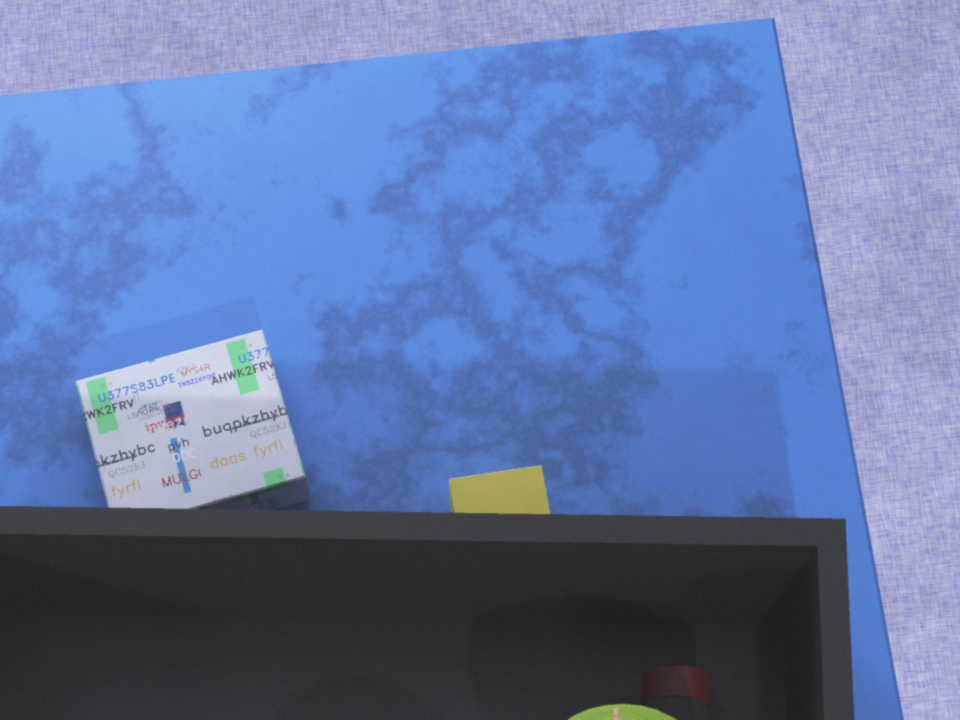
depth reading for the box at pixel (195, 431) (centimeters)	110.4
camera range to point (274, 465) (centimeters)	109.8
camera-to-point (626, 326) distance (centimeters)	115.9
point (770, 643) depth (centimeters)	109.8
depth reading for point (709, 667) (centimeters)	109.4
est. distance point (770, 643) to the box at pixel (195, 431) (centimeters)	27.5
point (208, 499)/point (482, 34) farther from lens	point (482, 34)
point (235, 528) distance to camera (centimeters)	99.5
